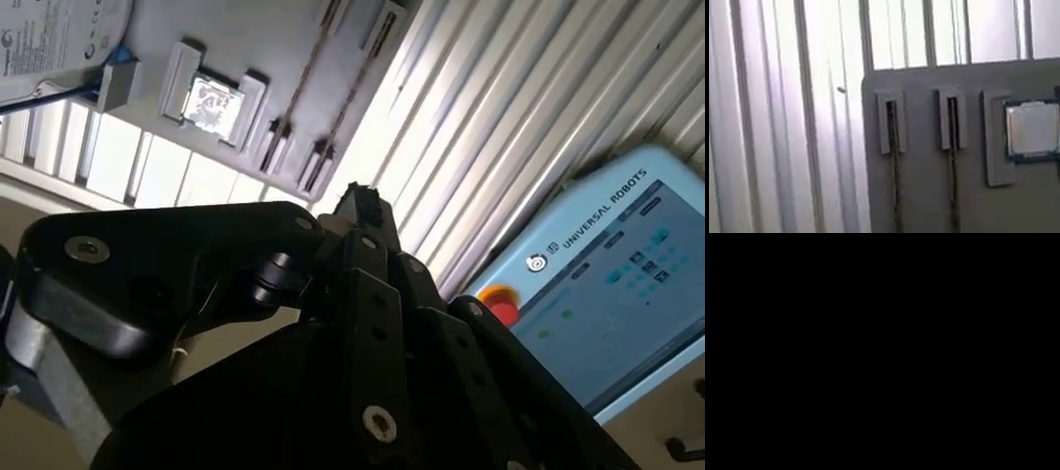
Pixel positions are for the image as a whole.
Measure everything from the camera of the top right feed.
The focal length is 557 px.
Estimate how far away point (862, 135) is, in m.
0.35
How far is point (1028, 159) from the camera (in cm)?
33.9
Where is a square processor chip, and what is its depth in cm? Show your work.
Position in the image: (1032, 129)
Edge pixels: (1032, 101), (1034, 157)
Size in the image = √((1034 − 1032)² + (157 − 101)²) = 56 px
Physical size ≈ 3.4 cm
Depth = focal length × physical size / size in the image = 557 × 3.4 / 56 = 33.8 cm
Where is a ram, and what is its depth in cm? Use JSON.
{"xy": [955, 216], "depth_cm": 34.8}
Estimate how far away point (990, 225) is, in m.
0.35
